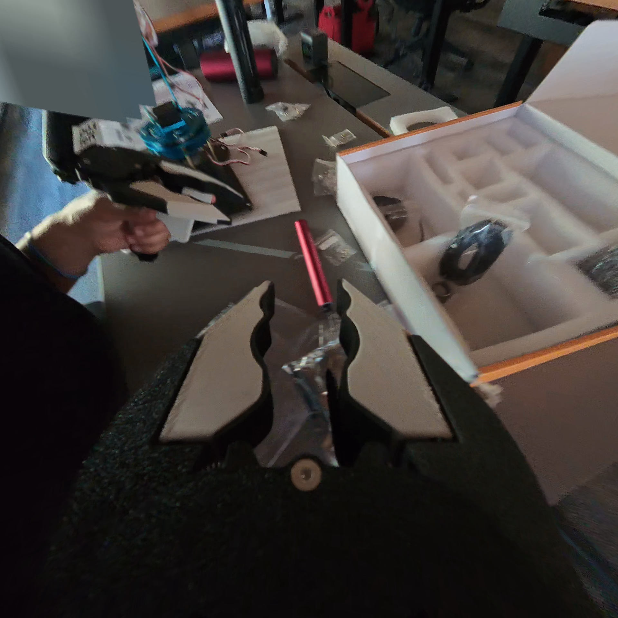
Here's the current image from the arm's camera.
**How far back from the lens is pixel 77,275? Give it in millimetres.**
About 354 mm

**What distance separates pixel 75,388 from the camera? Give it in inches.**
About 10.8 in

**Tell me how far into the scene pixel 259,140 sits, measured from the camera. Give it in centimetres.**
About 55.8 cm

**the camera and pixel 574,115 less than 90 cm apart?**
Yes

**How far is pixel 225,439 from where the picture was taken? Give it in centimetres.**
About 6.4 cm

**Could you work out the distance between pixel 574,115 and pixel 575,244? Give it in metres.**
About 0.241 m

